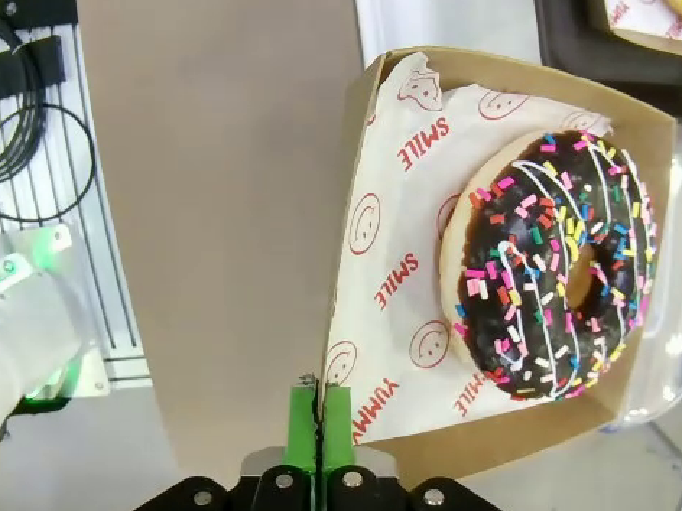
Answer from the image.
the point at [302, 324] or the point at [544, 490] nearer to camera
The point at [302, 324]
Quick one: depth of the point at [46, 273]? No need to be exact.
Approx. 0.59m
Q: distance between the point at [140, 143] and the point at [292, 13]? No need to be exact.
Approx. 0.17m
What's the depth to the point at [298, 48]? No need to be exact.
Approx. 0.42m
